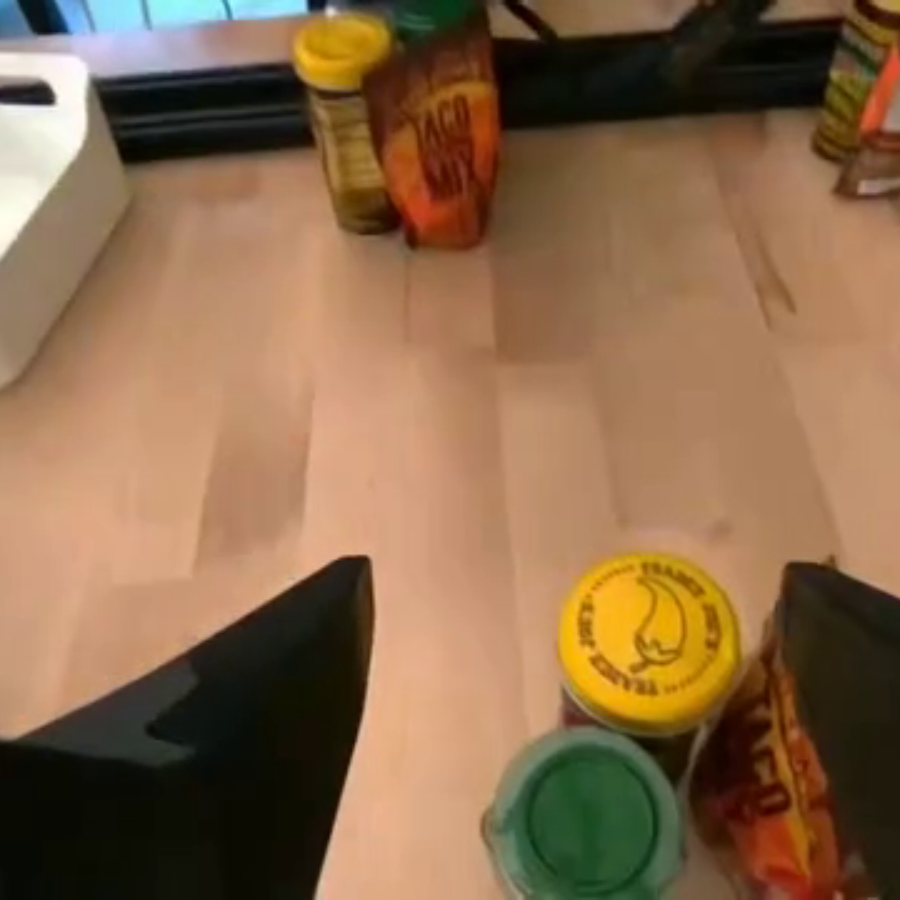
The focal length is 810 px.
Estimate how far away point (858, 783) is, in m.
0.087
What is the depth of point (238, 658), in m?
0.075
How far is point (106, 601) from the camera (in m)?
0.347
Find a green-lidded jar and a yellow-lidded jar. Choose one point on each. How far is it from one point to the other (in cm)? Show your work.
Green-lidded jar: pixel (581, 821), depth: about 18.8 cm
Yellow-lidded jar: pixel (646, 641), depth: about 21.1 cm
Gap across the image: about 4.2 cm
Depth gap = 21.1 - 18.8 = 2.3 cm
Straight-line distance = sqrt(gap across the image^2 + depth gap^2) = sqrt(4.2^2 + 2.3^2) = 4.8 cm
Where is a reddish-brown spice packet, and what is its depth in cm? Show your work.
Pixel: (431, 88)
Edges: (374, 138), (498, 124)
Size in the image = sqrt((498 - 374)^2 + (138 - 124)^2) = 125 px
Real size: about 6.6 cm
Distance = focal length * real size / size in the image = 810 * 6.6 / 125 = 42.8 cm
